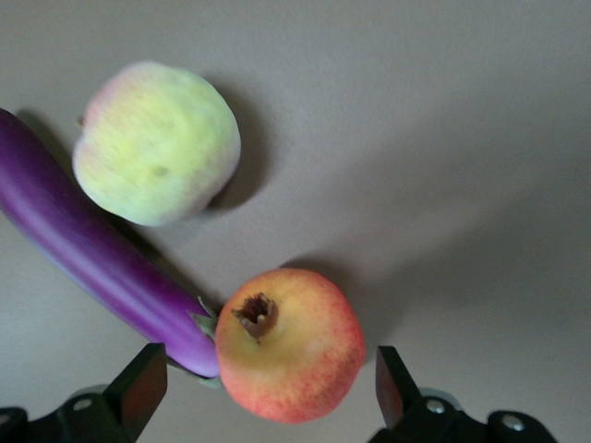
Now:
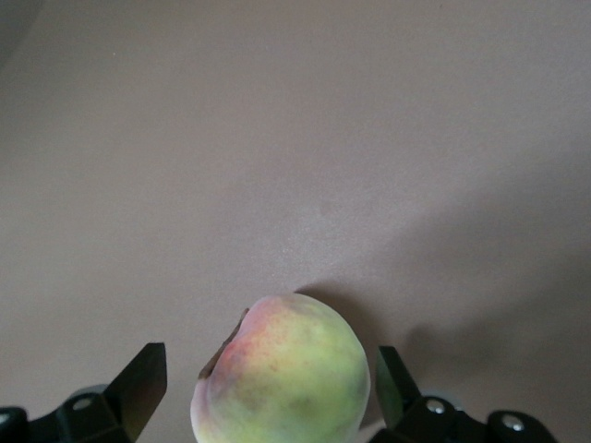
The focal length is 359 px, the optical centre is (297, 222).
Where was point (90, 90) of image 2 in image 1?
out of view
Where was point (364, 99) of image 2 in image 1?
out of view
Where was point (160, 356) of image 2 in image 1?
on the gripper
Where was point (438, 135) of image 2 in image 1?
out of view
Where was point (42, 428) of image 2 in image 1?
on the gripper
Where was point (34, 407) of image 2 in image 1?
out of view
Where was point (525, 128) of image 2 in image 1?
out of view
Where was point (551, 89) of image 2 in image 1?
out of view
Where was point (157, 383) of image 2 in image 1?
on the gripper
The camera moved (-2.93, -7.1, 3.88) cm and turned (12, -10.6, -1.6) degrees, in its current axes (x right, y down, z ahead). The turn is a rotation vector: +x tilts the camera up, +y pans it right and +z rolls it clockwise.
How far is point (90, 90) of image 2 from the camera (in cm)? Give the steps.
In image 1: out of view, so can't triangulate
Estimated depth ≈ 26.6 cm
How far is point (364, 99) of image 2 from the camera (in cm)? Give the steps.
In image 1: out of view, so can't triangulate
Estimated depth ≈ 19.2 cm
